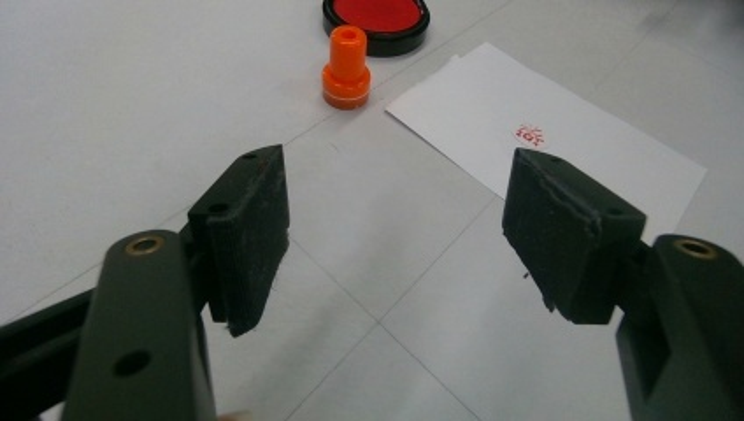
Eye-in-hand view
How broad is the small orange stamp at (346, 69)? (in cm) Around 2.3 cm.
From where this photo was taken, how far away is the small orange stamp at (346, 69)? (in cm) Around 18.9 cm.
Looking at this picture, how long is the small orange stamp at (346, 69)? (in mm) Around 40 mm.
